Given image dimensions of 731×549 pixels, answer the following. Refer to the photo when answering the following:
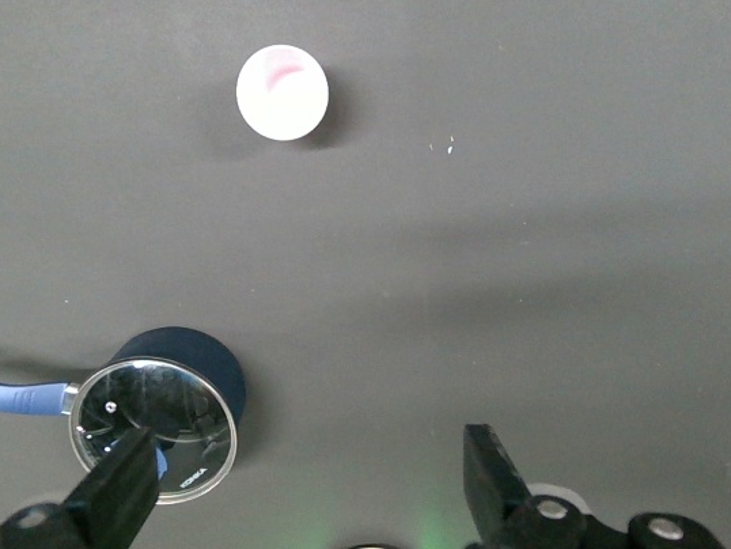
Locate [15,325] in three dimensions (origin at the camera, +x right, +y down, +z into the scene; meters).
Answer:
(-0.396, 0.058, 0.579)

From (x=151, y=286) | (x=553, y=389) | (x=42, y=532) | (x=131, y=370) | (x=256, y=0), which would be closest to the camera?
(x=42, y=532)

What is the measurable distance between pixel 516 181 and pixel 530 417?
282mm

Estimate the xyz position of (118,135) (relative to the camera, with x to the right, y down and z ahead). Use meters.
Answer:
(-0.248, -0.140, 0.514)

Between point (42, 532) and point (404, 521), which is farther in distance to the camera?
point (404, 521)

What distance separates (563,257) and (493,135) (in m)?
0.152

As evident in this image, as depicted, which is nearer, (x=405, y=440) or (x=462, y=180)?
(x=462, y=180)

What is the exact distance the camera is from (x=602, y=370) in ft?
2.011

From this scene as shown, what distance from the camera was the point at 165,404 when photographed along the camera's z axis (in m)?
0.553

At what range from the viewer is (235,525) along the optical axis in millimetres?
676

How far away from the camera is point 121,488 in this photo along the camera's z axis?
127 millimetres

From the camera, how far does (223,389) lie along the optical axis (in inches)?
21.70

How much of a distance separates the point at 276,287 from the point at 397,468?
27.3cm

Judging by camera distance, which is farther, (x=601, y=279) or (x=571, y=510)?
(x=601, y=279)

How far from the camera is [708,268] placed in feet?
1.887

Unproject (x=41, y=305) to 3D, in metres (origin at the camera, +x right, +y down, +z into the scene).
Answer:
(-0.362, 0.034, 0.571)

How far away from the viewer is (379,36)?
1.613ft

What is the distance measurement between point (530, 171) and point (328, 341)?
281 millimetres

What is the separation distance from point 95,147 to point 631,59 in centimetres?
53.2

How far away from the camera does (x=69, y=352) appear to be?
591 millimetres

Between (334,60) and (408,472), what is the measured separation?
0.481 m

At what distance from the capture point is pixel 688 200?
551 millimetres

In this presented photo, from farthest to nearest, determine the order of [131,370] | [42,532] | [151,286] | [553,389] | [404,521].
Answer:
1. [404,521]
2. [553,389]
3. [151,286]
4. [131,370]
5. [42,532]
